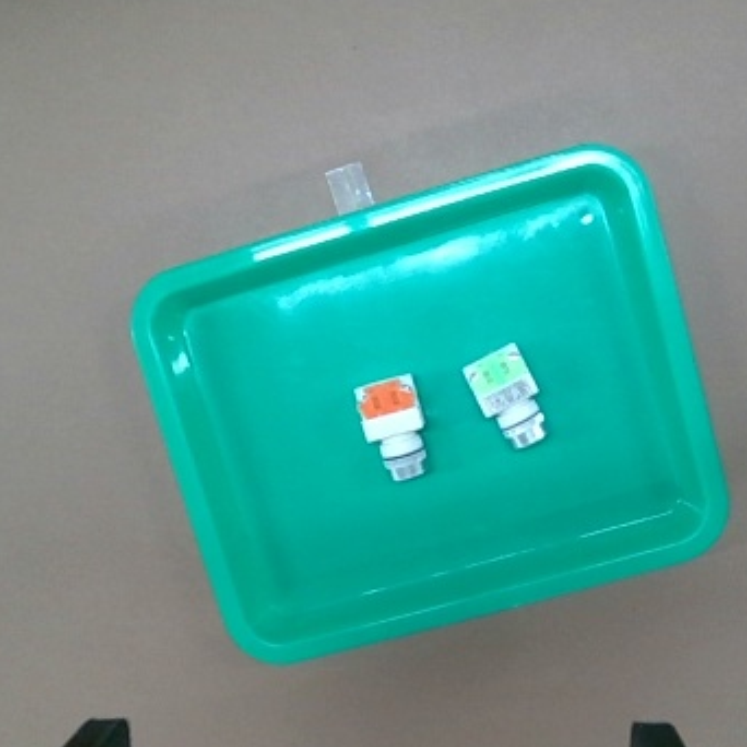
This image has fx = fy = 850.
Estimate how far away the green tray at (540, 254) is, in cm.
52.8
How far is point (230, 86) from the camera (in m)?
0.535
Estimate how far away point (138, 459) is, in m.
0.567
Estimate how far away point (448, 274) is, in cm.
54.1
